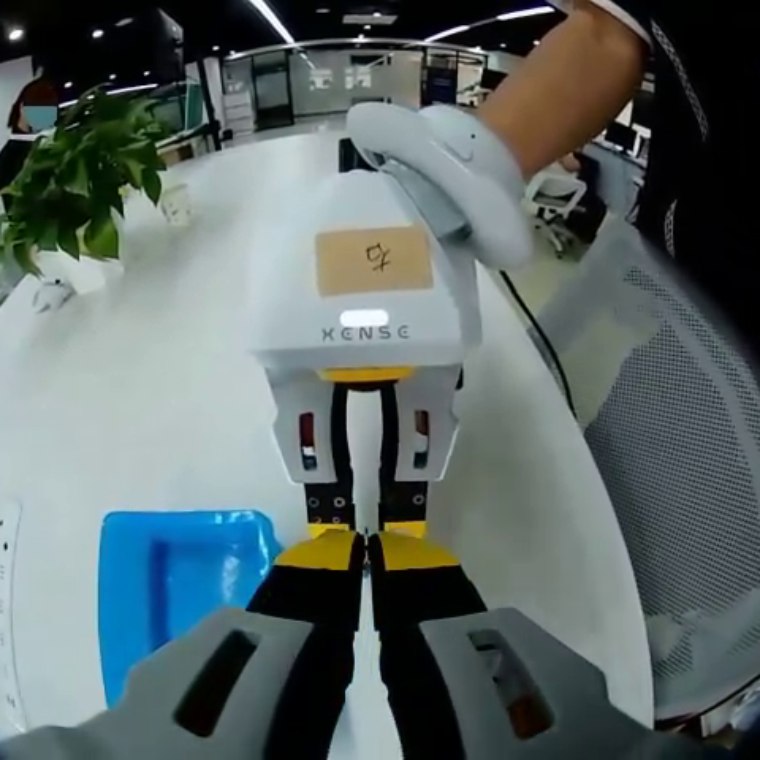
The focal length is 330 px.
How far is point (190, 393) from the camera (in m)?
0.286
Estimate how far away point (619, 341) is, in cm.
25.4
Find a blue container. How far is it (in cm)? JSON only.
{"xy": [173, 569], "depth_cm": 18.2}
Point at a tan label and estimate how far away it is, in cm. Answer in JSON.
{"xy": [391, 257], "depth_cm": 7.0}
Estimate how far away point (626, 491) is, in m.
0.220
